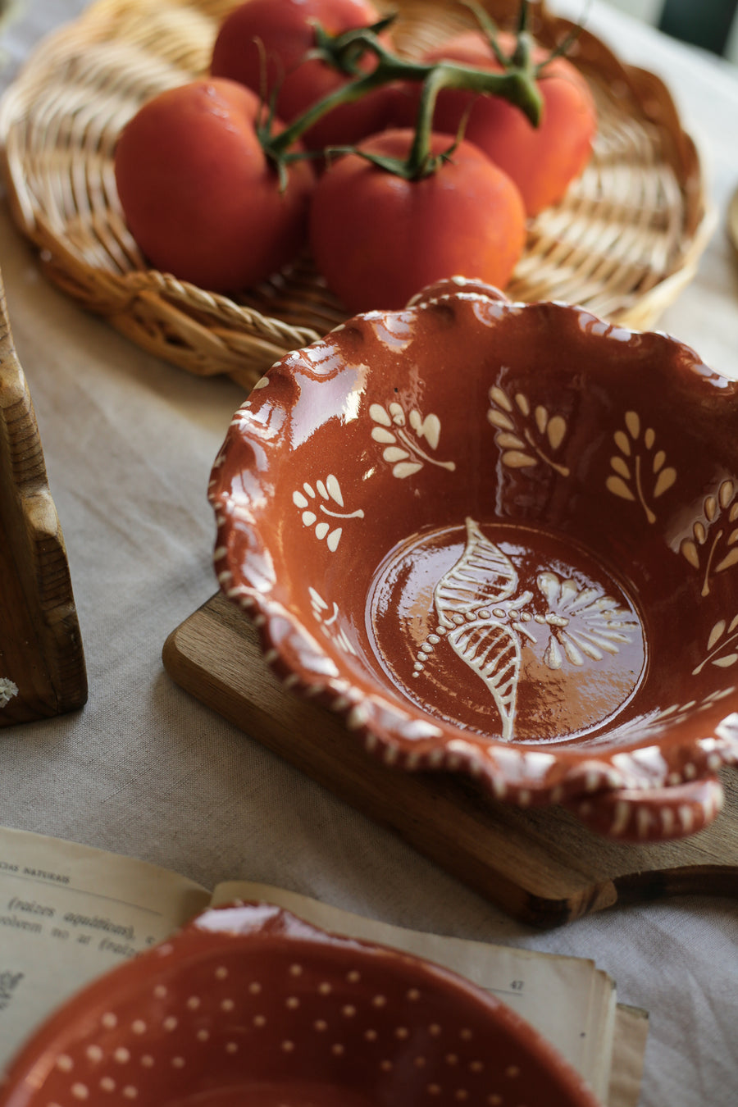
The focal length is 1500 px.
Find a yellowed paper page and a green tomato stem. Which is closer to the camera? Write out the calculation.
Yellowed paper page: pixel (488, 968), depth: about 41.8 cm
Green tomato stem: pixel (405, 71), depth: about 56.0 cm
Comparison: 41.8 < 56.0
Closer to the camera: yellowed paper page
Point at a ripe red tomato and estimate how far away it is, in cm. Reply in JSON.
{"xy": [414, 223], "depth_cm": 52.2}
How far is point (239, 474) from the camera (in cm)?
41.6
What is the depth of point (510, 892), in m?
0.424
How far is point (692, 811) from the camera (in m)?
0.367
